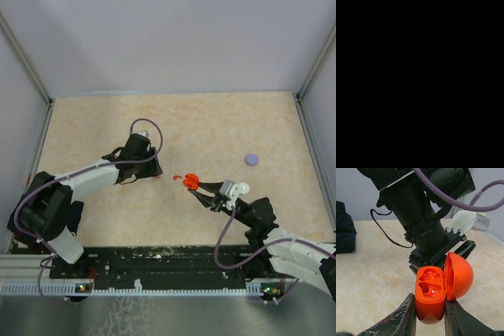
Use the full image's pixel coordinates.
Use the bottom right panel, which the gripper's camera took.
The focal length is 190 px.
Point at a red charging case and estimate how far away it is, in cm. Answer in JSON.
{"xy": [430, 292], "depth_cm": 12.8}
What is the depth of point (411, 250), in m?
0.590
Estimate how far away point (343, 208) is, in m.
0.601
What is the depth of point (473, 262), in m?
0.612
